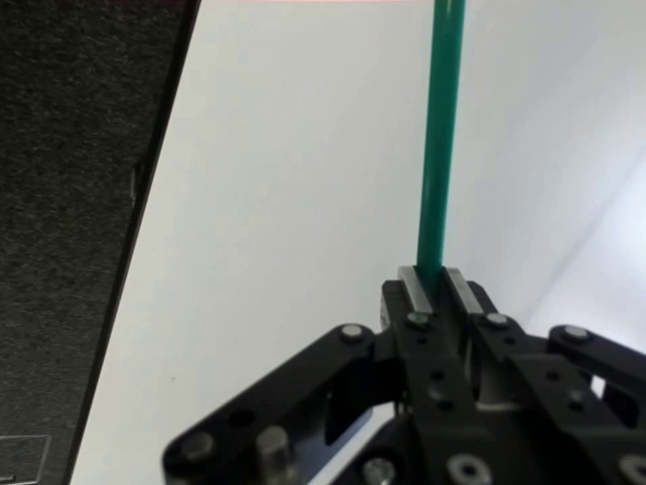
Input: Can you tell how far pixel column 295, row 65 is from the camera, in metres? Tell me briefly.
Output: From the viewpoint of this photo, pixel column 295, row 65 is 0.208 metres away.
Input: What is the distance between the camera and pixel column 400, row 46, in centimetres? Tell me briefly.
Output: The distance from the camera to pixel column 400, row 46 is 22.0 centimetres.
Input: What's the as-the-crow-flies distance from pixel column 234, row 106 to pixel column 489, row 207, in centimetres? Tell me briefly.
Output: From pixel column 234, row 106 to pixel column 489, row 207 it is 18.2 centimetres.
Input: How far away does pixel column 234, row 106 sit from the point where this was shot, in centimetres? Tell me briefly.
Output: From the lens, pixel column 234, row 106 is about 21.0 centimetres away.
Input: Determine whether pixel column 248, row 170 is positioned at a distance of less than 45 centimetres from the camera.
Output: yes
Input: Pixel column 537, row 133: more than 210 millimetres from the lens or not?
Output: yes
